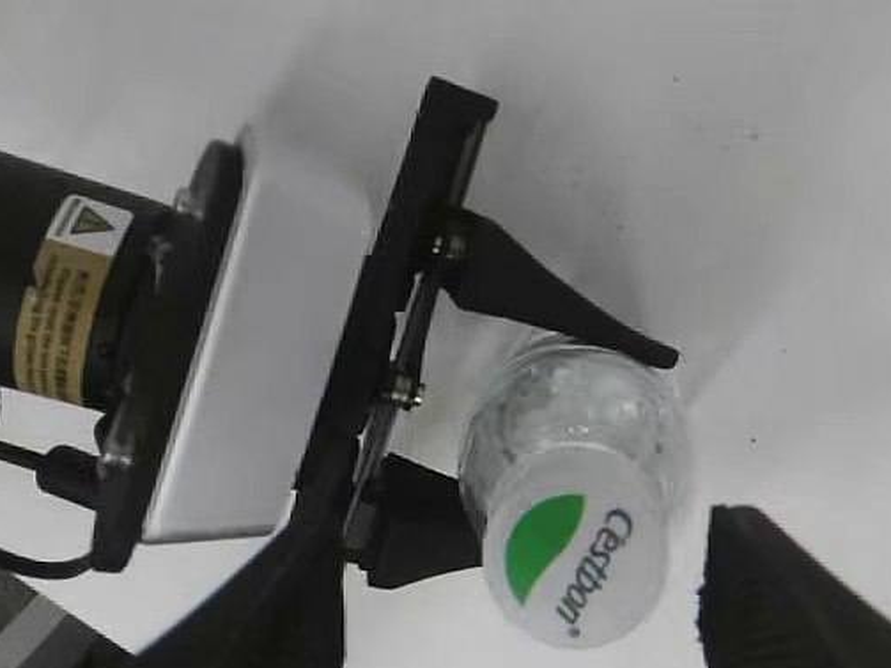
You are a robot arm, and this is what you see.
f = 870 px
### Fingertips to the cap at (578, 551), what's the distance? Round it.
2cm

